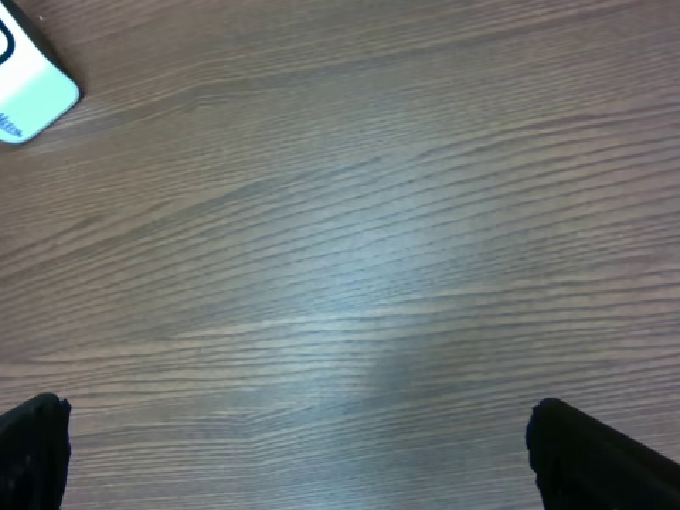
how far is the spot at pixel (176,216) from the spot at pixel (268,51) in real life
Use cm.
~17.0 cm
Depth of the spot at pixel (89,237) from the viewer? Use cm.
40.8 cm.
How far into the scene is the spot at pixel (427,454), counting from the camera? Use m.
That's 0.356 m.
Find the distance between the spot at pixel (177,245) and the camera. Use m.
The spot at pixel (177,245) sits about 0.398 m away.
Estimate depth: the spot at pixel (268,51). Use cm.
Looks like 41.1 cm.
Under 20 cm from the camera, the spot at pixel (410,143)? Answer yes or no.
no
